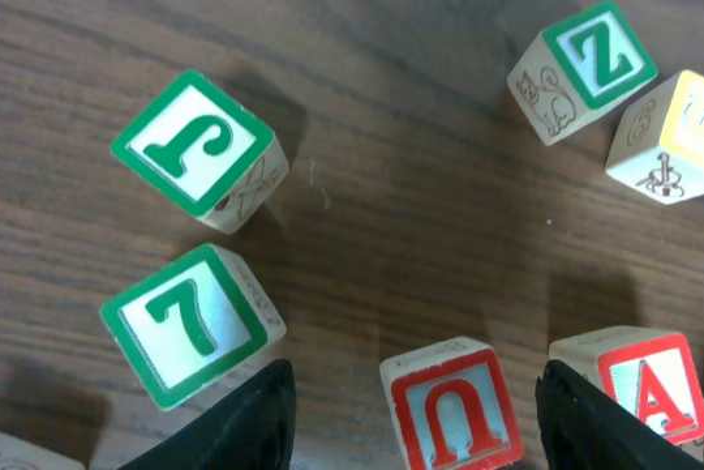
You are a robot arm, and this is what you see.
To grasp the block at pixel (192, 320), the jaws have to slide left.
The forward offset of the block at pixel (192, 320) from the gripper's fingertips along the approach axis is 0.012 m.
